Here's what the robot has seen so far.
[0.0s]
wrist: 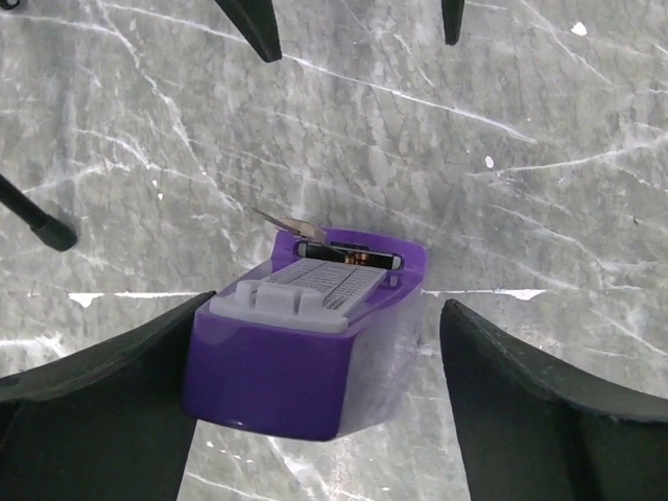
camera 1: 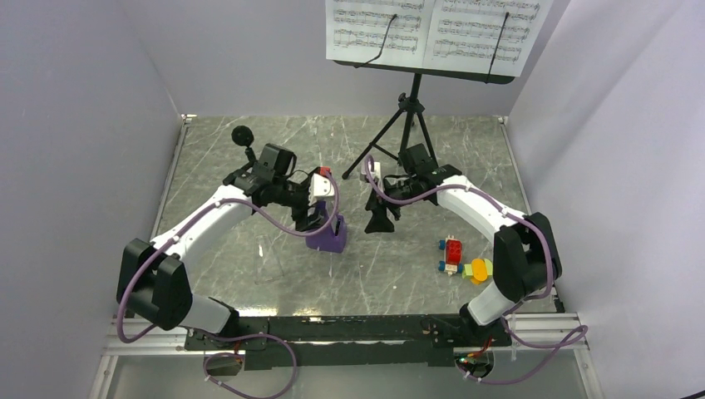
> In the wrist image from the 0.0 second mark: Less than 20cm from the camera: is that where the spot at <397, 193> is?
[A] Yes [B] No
B
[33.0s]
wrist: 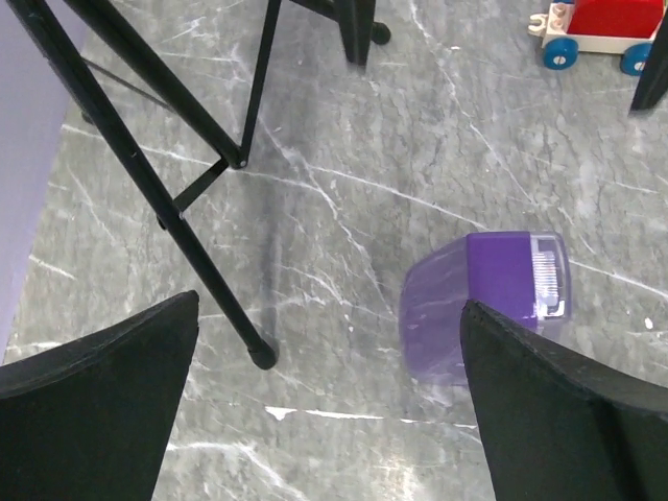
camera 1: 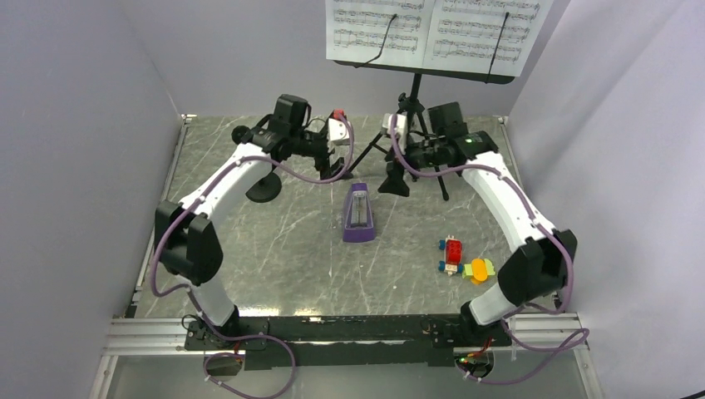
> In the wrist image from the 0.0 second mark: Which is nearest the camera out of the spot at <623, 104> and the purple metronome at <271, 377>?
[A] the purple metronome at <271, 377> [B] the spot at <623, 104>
A
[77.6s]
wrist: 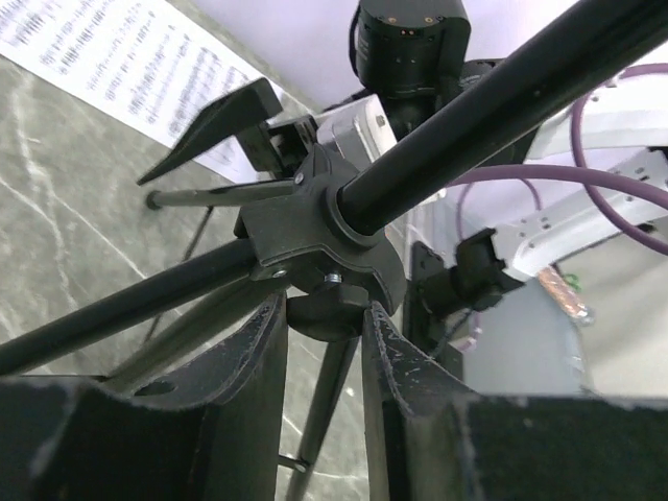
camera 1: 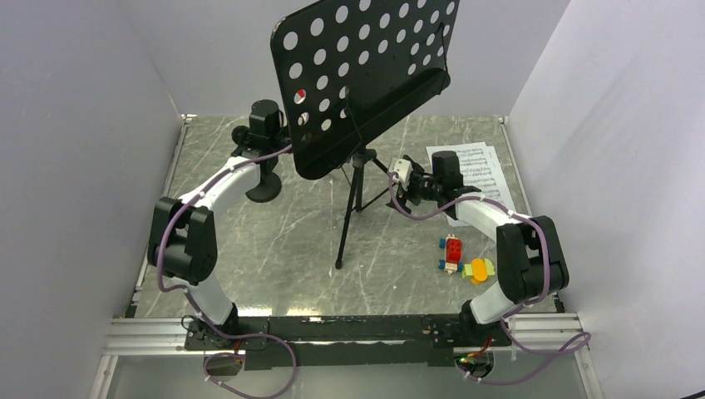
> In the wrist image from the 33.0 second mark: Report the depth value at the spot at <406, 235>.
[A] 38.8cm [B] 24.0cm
A
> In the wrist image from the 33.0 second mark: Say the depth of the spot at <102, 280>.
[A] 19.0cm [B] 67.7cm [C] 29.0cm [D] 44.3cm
D
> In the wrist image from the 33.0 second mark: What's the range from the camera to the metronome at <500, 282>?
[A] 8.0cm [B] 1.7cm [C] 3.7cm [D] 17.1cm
D
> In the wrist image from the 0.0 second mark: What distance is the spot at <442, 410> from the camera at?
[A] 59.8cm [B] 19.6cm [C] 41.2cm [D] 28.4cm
D
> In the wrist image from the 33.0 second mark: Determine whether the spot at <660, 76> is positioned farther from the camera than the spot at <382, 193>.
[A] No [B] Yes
A
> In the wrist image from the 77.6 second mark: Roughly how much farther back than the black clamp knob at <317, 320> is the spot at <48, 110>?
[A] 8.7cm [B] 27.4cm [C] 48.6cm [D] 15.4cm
B
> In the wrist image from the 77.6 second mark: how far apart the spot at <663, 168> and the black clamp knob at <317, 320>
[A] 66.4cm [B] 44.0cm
B
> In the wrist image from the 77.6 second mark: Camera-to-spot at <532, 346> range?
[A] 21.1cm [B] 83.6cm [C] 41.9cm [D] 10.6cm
B
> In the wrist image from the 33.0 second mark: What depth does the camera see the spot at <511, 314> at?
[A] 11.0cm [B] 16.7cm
B
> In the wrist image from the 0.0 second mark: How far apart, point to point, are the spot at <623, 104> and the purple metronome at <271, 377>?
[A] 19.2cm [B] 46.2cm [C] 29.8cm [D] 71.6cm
C
